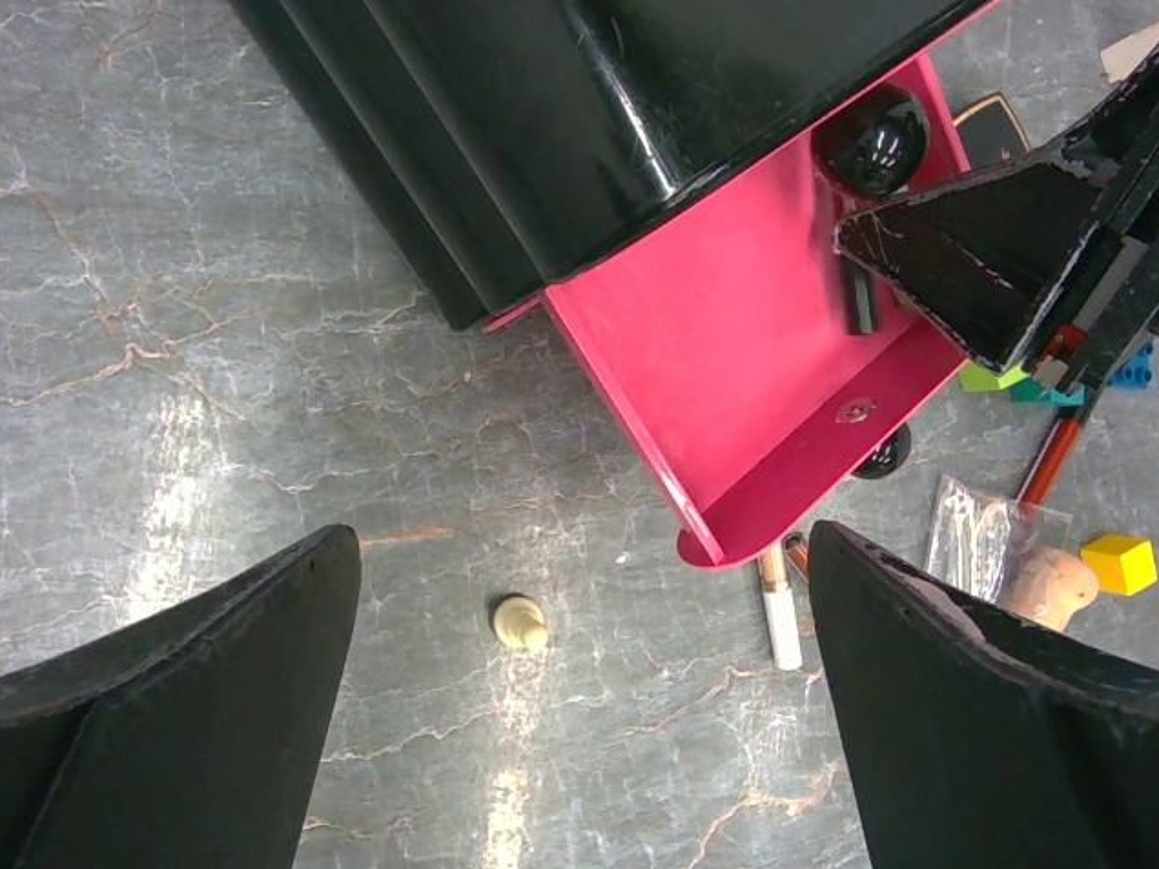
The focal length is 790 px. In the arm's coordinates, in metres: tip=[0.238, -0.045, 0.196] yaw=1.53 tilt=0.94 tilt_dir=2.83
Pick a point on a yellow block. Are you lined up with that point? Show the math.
Yellow block: pixel (1121, 560)
Where the gripper would land if it went straight down: (427, 490)
Offset right in the image ≈ 0.379 m
Offset up in the image ≈ -0.049 m
Image right, in the arm's axes = (cos(yaw), sin(yaw)) = (cos(1.53), sin(1.53)) = (0.041, 0.999)
Image up, in the arm's axes = (-sin(yaw), cos(yaw)) = (-0.999, 0.041)
Move = offset right × image right + offset up × image up = 0.379 × (0.041, 0.999) + (-0.049) × (-0.999, 0.041) = (0.064, 0.377) m
Goal = tip + move = (0.238, -0.045) + (0.064, 0.377) = (0.302, 0.332) m
Distance to move = √(0.064² + 0.377²) = 0.382 m
Lined up (within 0.02 m)? 0.382 ≥ 0.02, so no
